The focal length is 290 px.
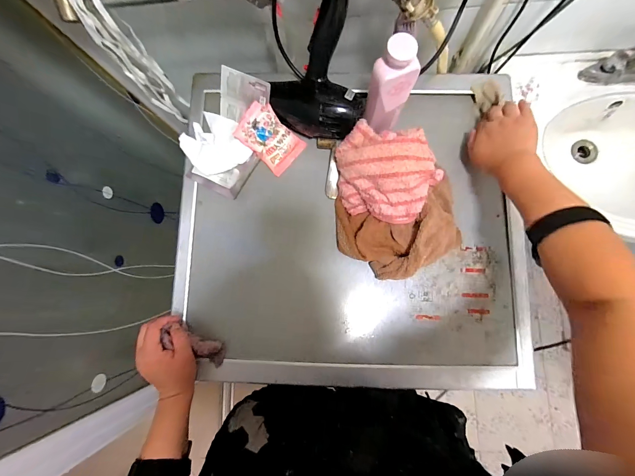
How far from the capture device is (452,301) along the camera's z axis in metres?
0.477

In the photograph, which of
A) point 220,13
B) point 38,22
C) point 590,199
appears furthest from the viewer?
point 590,199

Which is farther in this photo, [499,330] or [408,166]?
[499,330]

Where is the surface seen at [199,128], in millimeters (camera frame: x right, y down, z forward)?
(-206, -192, 506)

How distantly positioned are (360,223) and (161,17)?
556 mm

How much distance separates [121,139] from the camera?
68.2cm

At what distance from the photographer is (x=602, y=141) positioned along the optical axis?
2.394 ft

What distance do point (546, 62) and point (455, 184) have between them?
45.3cm

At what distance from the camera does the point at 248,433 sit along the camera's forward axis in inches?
16.05

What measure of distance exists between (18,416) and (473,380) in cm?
70.6

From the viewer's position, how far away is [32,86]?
49.2 centimetres

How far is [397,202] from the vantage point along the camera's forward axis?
0.445 meters

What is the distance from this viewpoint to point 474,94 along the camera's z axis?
20.66 inches

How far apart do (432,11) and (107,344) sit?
0.827 m

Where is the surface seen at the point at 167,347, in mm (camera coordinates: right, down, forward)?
(-217, 158, 417)

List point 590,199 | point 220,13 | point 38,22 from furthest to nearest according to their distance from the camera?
point 590,199, point 220,13, point 38,22

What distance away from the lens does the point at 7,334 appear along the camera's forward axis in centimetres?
43.9

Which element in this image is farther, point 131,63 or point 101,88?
point 101,88

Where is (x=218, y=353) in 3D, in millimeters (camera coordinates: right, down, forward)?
(-157, 183, 460)

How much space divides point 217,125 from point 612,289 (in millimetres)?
572

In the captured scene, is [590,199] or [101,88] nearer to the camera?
[101,88]

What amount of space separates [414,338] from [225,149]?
454 millimetres

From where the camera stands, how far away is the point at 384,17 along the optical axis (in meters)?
0.563
